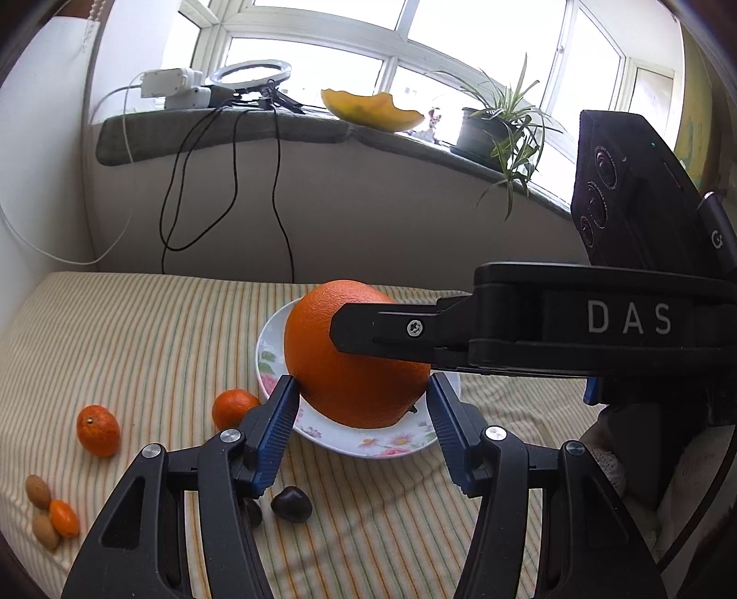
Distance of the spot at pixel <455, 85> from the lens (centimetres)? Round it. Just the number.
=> 94
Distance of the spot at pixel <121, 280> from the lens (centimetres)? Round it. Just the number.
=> 25
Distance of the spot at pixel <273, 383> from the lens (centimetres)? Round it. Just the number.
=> 20
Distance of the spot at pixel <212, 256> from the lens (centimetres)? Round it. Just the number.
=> 42
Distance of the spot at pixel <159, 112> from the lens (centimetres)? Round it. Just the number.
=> 26
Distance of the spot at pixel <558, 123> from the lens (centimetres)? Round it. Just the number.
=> 106
